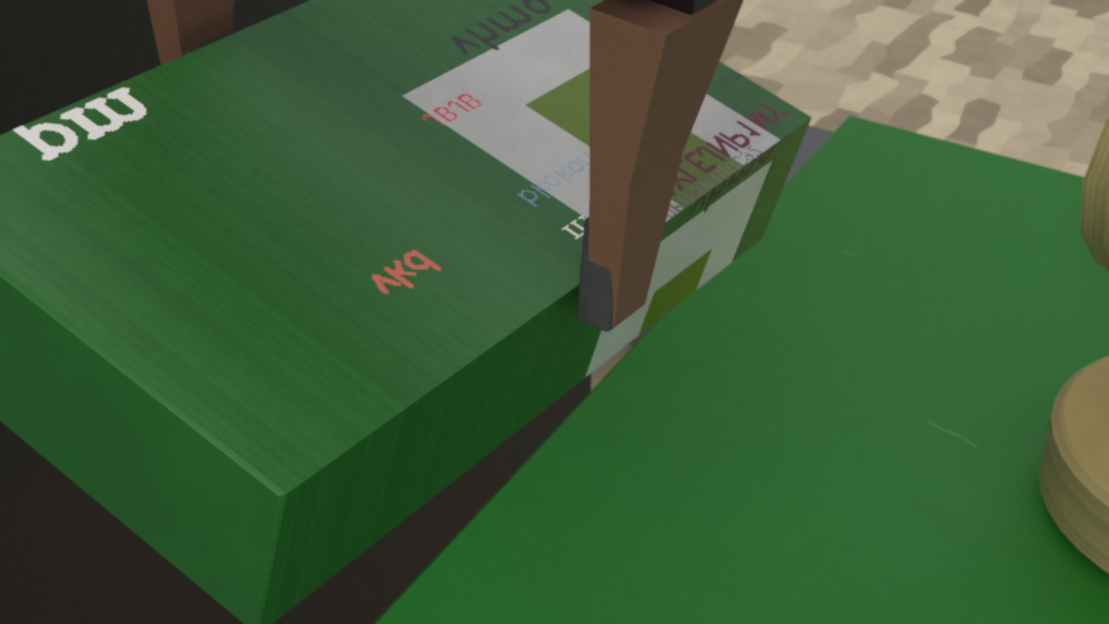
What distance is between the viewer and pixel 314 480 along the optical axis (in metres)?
0.27

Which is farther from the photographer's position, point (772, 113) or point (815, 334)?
point (815, 334)

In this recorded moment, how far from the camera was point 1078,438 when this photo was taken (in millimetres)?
653

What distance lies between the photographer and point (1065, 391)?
0.68 m

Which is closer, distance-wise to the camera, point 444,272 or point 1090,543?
point 444,272

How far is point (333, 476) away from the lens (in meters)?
0.28

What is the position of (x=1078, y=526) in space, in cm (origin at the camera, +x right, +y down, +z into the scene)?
(19.7, 8.0, 64.5)

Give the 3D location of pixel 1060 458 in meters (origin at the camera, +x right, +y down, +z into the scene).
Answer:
(0.192, 0.056, 0.651)

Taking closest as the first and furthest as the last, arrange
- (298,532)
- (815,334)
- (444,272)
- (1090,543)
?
1. (298,532)
2. (444,272)
3. (1090,543)
4. (815,334)

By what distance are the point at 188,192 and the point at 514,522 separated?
360 mm

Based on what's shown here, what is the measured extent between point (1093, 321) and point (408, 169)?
0.53 m

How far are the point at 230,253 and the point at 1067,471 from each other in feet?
1.40

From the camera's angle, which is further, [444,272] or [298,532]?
[444,272]

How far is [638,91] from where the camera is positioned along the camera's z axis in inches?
11.34

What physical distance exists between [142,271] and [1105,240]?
0.42 meters

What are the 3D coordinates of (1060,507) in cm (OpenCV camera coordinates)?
(19.3, 7.4, 65.4)

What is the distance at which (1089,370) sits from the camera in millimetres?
691

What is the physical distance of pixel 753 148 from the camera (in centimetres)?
37.2

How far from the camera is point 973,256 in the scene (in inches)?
32.65

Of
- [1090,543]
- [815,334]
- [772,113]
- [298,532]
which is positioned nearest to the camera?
[298,532]

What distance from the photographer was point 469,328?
30.7cm

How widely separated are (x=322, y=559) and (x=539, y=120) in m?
0.11

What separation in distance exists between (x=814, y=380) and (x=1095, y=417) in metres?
0.12
